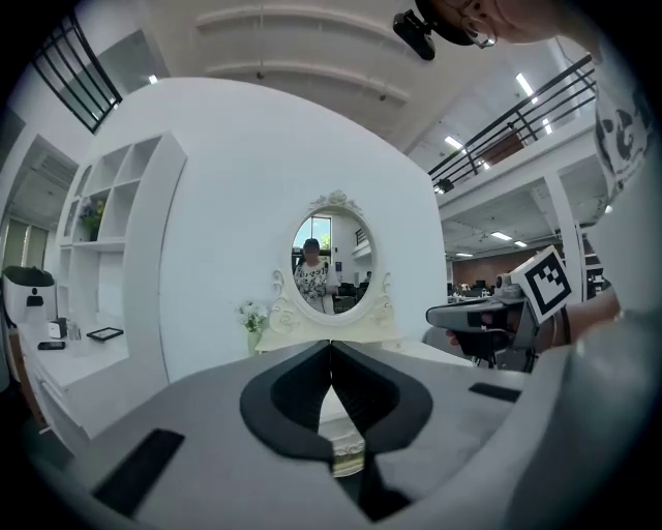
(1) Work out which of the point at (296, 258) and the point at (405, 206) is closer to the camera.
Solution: The point at (296, 258).
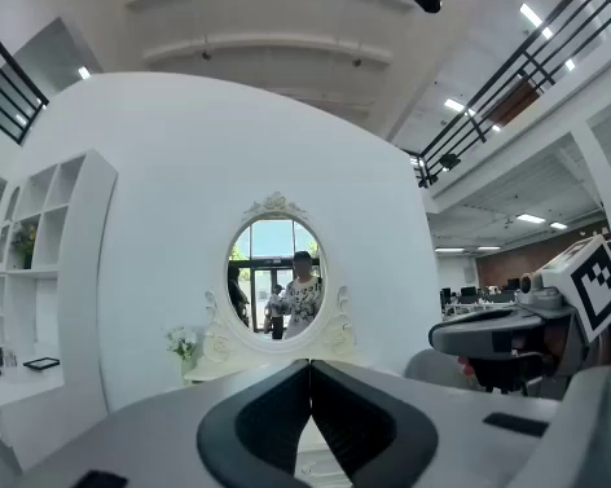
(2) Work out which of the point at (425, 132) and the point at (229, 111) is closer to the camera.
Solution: The point at (229, 111).
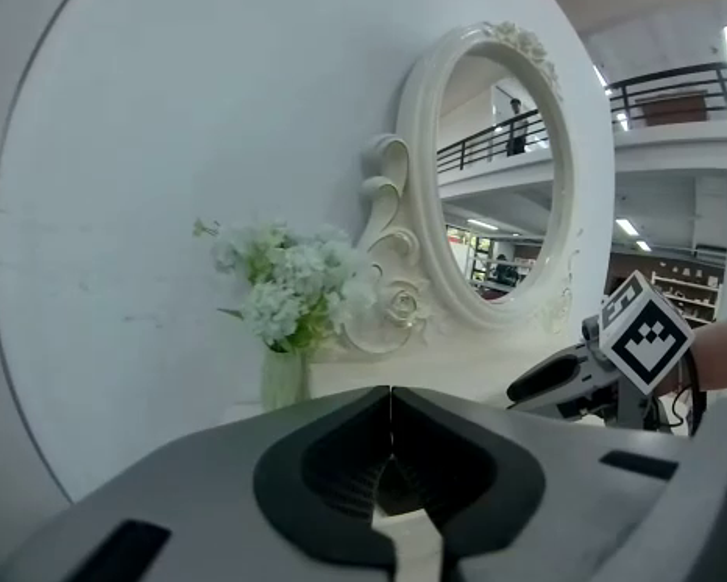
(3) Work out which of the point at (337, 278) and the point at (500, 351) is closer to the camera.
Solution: The point at (337, 278).
